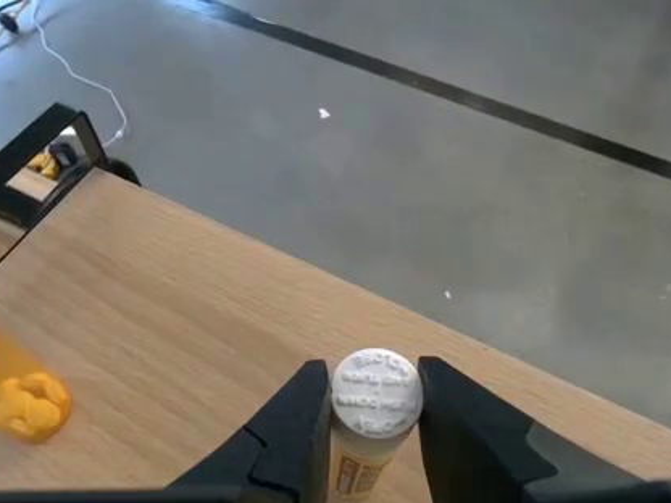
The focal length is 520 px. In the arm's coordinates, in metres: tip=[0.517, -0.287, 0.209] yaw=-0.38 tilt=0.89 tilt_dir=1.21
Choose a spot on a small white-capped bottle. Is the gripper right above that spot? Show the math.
Small white-capped bottle: pixel (378, 395)
Where the gripper would land: (378, 380)
Error right in the picture ≈ -0.001 m
Error up in the picture ≈ -0.008 m
Picture right, in the arm's axes = (cos(yaw), sin(yaw)) = (cos(-0.38), sin(-0.38)) = (0.929, -0.371)
Picture up, in the arm's axes = (-sin(yaw), cos(yaw)) = (0.371, 0.929)
Move = error right × picture right + error up × picture up = -0.001 × (0.929, -0.371) + (-0.008) × (0.371, 0.929) = (-0.004, -0.007) m
Target = tip + move = (0.517, -0.287) + (-0.004, -0.007) = (0.513, -0.294) m
Length of the move = √((-0.004)² + (-0.007)²) = 0.008 m
Lined up (within 0.02 m)? 0.008 < 0.02, so yes
